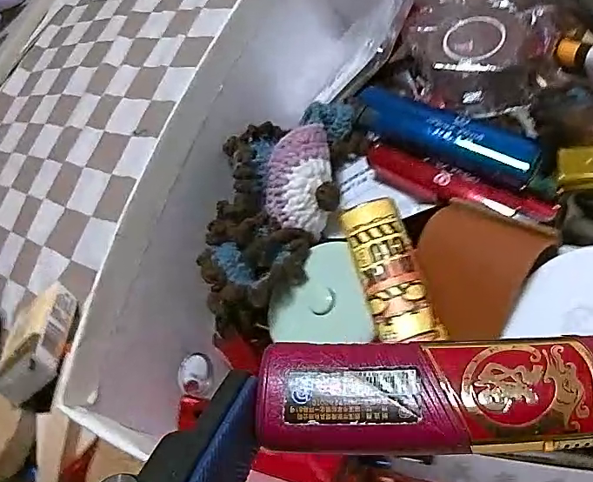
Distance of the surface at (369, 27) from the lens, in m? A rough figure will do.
The surface at (369, 27) sits about 0.25m away.
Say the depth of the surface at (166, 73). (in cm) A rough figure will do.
Around 45cm.
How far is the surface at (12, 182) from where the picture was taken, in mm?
Estimated at 486mm.
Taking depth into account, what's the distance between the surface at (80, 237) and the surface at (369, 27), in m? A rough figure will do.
Just about 0.27m.
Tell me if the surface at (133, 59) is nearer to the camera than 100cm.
Yep.
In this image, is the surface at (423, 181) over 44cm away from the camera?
Nope.
